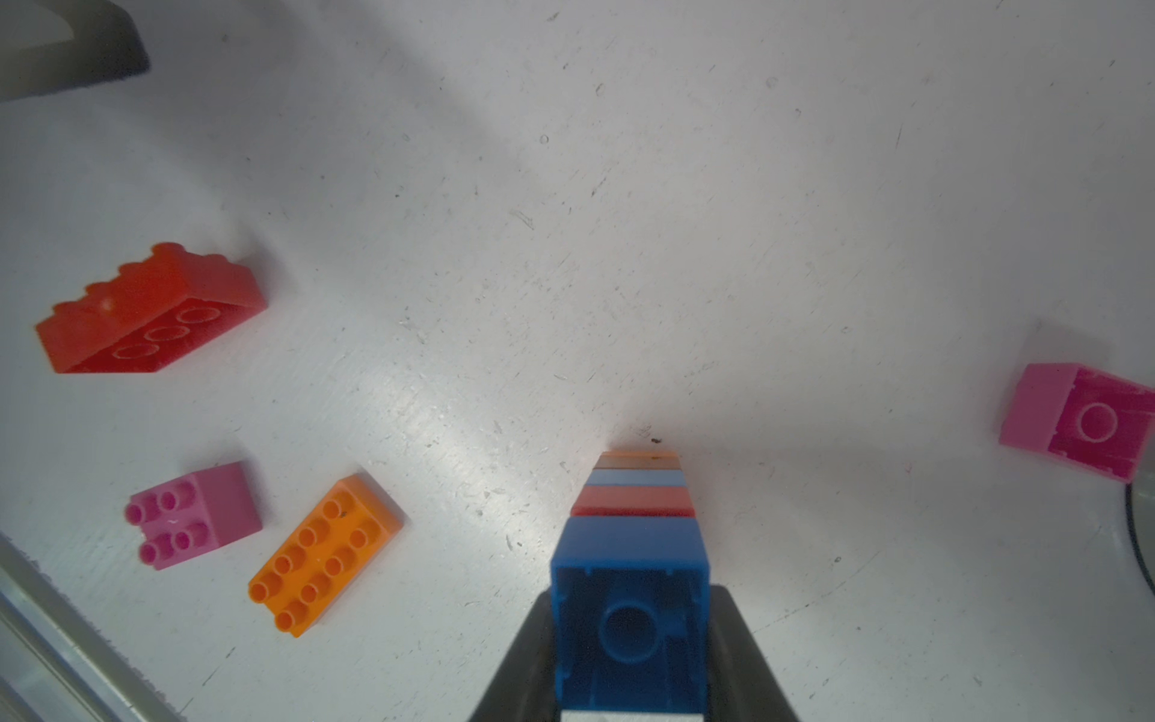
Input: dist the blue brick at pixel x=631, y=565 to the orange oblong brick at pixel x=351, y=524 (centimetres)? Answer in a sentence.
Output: That's roughly 15.0 centimeters.
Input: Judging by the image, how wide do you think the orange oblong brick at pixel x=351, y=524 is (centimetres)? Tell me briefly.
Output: Best guess: 3.0 centimeters.
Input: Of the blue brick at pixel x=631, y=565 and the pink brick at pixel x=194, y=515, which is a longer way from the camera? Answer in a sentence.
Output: That's the pink brick.
